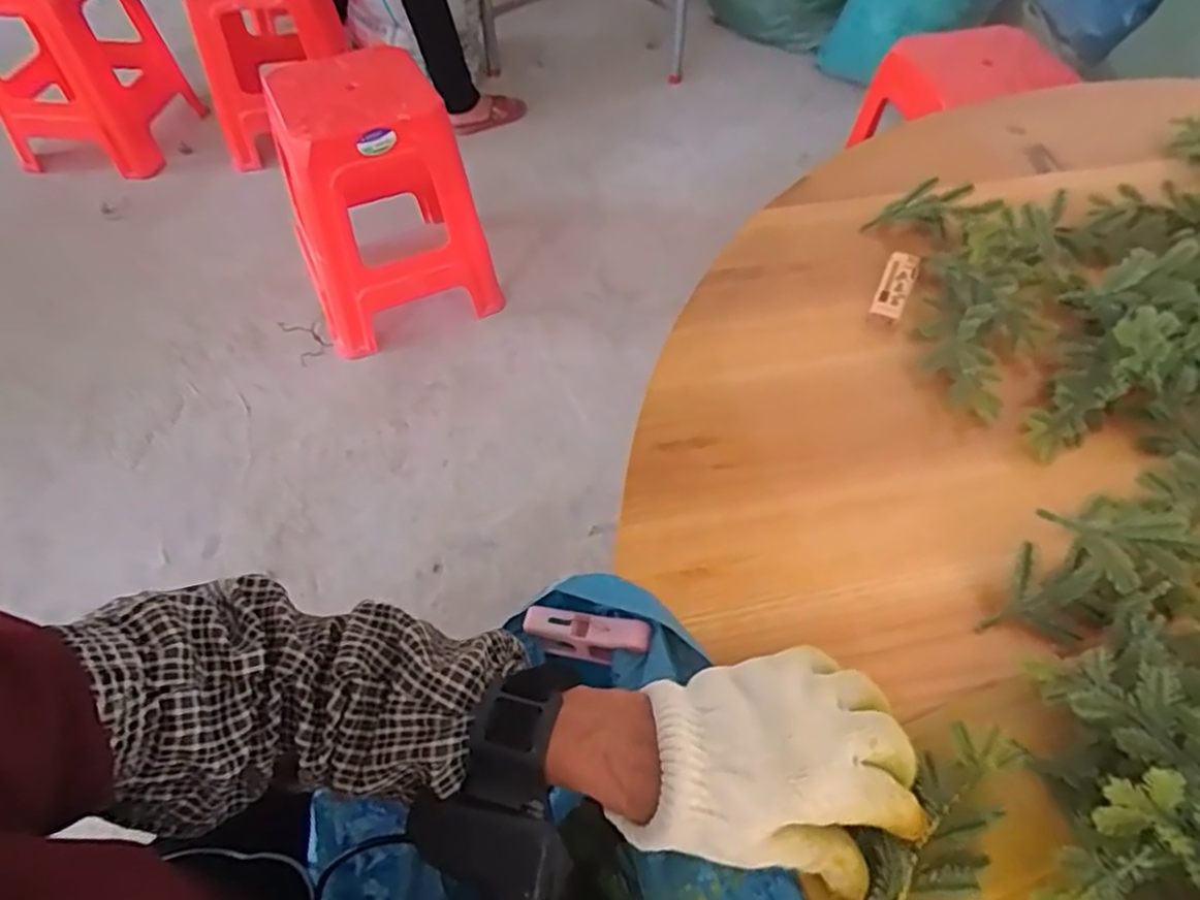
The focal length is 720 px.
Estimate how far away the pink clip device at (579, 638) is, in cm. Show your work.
Endpoints: (522, 627), (649, 645)
Physical size ≈ 7.0 cm
Apparent size = √((649 − 522)² + (645 − 627)²) = 128 px
Distance = focal length × physical size ÷ apparent size = 720 × 7.0 ÷ 128 = 39.4 cm
